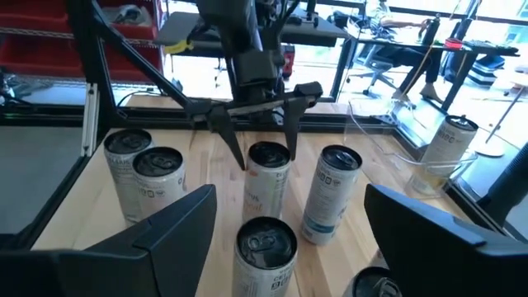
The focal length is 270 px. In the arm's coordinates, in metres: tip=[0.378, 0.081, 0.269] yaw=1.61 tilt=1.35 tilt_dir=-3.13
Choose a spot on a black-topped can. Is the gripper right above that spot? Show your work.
Black-topped can: pixel (158, 165)
Where the gripper would land: below the picture
Error right in the picture ~ -0.128 m
Error up in the picture ~ 0.169 m
Picture right, in the arm's axes = (cos(yaw), sin(yaw)) = (cos(1.61), sin(1.61)) = (-0.039, 0.999)
Picture up, in the arm's axes = (-sin(yaw), cos(yaw)) = (-0.999, -0.039)
Move = error right * picture right + error up * picture up = -0.128 * (-0.039, 0.999) + 0.169 * (-0.999, -0.039) = (-0.164, -0.134) m
Goal = tip + move = (0.378, 0.081) + (-0.164, -0.134) = (0.214, -0.053) m
Length of the move = sqrt((-0.164)**2 + (-0.134)**2) = 0.212 m
Lined up (within 0.02 m)? 0.212 >= 0.02, so no
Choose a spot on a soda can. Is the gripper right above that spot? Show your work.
Soda can: pixel (268, 153)
Where the gripper would land: below the picture
Error right in the picture ~ -0.001 m
Error up in the picture ~ 0.193 m
Picture right, in the arm's axes = (cos(yaw), sin(yaw)) = (cos(1.61), sin(1.61)) = (-0.039, 0.999)
Picture up, in the arm's axes = (-sin(yaw), cos(yaw)) = (-0.999, -0.039)
Move = error right * picture right + error up * picture up = -0.001 * (-0.039, 0.999) + 0.193 * (-0.999, -0.039) = (-0.193, -0.009) m
Goal = tip + move = (0.378, 0.081) + (-0.193, -0.009) = (0.185, 0.072) m
Length of the move = sqrt((-0.193)**2 + (-0.009)**2) = 0.193 m
Lined up (within 0.02 m)? 0.193 >= 0.02, so no
